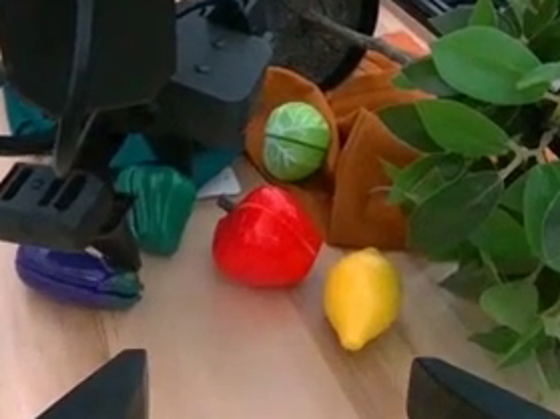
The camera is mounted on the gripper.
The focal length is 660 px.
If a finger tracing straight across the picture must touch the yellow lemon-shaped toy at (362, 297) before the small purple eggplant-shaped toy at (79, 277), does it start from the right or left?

Right.

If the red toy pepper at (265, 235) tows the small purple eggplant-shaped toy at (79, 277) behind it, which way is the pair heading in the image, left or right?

Right.

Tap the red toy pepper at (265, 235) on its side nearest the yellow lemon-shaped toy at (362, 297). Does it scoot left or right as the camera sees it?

Left.

